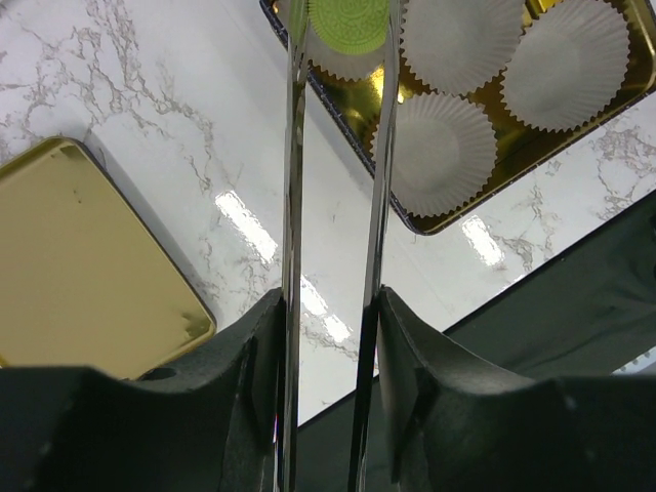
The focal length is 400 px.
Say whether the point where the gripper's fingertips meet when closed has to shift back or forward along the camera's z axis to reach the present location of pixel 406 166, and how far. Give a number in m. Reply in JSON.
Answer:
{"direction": "forward", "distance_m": 0.100}

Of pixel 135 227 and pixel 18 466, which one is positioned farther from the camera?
pixel 135 227

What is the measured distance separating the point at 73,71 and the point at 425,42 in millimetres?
221

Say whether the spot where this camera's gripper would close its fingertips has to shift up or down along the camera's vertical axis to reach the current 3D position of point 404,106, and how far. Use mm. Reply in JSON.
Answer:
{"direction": "up", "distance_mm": 103}

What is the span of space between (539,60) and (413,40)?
0.077 m

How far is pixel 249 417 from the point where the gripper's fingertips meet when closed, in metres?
0.071

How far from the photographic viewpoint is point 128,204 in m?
0.271

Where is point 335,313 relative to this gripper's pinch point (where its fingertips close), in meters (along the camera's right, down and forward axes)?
(0.003, 0.031, 0.159)

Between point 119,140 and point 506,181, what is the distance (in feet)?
0.824

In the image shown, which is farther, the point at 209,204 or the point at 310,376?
the point at 310,376

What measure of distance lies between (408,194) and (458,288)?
9.8 centimetres

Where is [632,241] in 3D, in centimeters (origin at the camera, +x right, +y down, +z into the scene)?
(22.7, -0.5, 30.1)

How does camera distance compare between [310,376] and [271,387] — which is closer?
[271,387]

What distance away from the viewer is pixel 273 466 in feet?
0.378

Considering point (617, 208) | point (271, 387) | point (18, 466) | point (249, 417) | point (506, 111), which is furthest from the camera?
point (617, 208)

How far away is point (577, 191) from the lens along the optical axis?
11.42 inches

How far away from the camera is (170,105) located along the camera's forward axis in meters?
0.263

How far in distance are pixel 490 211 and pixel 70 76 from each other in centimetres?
29.8

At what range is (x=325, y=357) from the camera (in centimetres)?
31.8

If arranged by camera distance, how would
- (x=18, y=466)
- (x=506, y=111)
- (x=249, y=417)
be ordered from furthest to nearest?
(x=506, y=111), (x=249, y=417), (x=18, y=466)

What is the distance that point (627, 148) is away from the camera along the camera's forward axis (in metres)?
0.283

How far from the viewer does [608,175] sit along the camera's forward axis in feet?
0.945

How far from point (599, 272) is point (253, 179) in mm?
269

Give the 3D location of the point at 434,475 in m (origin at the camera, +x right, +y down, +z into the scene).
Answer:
(0.017, 0.040, 0.069)

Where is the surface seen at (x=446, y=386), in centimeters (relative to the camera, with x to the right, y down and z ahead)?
(1.7, 2.2, 6.2)

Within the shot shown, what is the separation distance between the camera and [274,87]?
0.861ft

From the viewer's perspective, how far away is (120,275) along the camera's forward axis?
290 mm
